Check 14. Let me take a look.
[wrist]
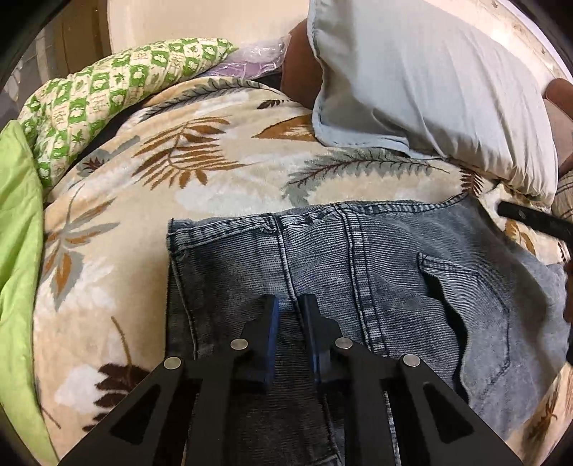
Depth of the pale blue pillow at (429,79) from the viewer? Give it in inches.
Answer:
7.5 inches.
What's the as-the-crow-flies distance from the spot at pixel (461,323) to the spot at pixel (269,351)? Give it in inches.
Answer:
Roughly 4.8 inches.
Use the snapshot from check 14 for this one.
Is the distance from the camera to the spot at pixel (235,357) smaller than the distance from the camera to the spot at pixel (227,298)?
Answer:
yes
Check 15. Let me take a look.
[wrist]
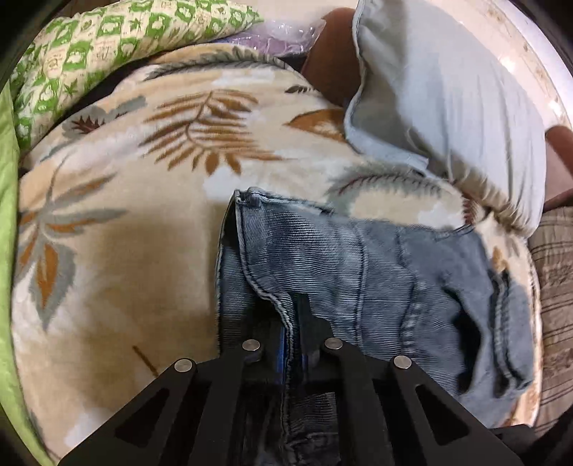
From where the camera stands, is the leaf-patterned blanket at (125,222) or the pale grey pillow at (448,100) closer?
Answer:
Closer: the leaf-patterned blanket
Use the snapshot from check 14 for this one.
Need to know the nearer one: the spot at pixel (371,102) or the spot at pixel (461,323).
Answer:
Should be the spot at pixel (461,323).
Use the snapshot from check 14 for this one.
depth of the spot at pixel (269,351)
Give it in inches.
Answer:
Close to 2.9 inches.
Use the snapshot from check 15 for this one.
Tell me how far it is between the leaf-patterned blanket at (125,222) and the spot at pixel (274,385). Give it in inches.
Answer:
It's about 5.4 inches.
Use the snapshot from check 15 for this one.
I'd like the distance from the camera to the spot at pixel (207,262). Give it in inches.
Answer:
I'd say 5.1 inches.
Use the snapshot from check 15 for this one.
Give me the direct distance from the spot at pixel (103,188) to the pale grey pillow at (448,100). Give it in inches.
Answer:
approx 15.8 inches
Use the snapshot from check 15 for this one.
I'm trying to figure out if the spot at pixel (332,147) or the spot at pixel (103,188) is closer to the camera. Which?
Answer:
The spot at pixel (103,188) is the nearer one.
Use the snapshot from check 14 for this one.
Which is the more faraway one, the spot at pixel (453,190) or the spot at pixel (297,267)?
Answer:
The farther one is the spot at pixel (453,190).
